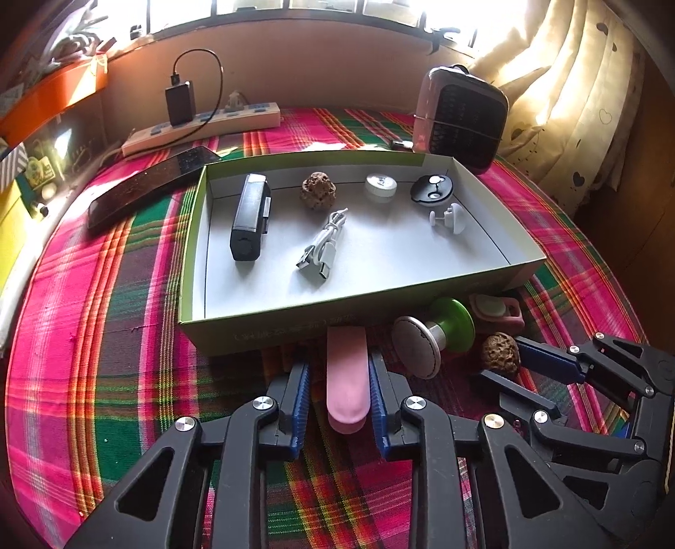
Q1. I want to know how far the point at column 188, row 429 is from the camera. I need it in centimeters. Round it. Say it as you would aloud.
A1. six centimetres

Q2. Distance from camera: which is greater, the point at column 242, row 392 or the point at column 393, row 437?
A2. the point at column 242, row 392

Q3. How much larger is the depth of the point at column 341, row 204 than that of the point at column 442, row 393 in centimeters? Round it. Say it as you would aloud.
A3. eight centimetres

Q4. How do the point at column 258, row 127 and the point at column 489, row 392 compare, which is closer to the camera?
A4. the point at column 489, row 392

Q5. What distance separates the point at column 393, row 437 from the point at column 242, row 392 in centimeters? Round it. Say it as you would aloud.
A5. eight centimetres

